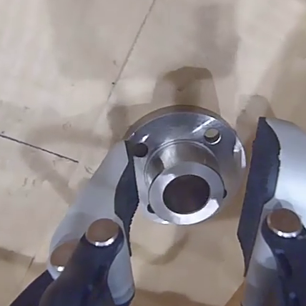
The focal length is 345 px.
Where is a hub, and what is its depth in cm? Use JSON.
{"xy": [180, 196], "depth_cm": 13.2}
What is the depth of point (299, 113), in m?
0.150
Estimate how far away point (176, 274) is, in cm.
18.5
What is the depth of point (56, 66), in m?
0.126
